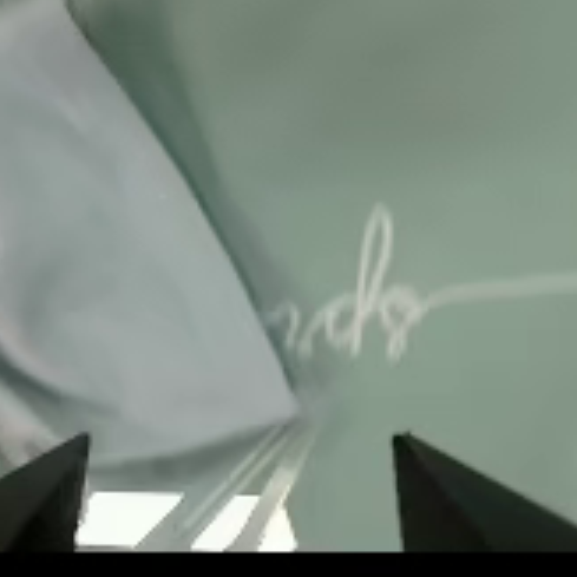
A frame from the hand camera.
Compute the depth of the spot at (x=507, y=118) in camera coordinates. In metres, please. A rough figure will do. I'd say 0.23 metres.
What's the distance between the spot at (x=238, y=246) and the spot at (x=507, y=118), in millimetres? Close to 93 millimetres.
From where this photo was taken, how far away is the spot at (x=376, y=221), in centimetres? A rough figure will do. Around 25 centimetres.
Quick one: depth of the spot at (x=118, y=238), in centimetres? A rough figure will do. 29 centimetres, roughly.
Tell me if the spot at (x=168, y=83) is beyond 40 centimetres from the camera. nope
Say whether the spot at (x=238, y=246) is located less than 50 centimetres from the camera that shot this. yep
